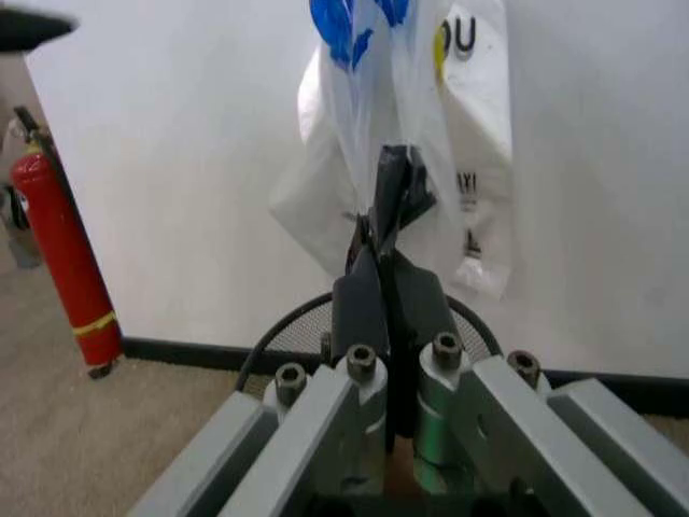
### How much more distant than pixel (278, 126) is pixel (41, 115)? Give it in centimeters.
27.5 centimetres

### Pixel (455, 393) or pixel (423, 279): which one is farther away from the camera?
Pixel (423, 279)

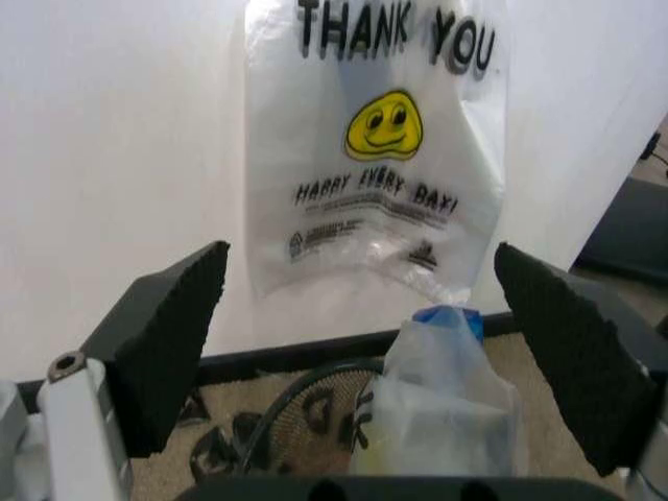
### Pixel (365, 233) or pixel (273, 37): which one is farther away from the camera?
Pixel (365, 233)

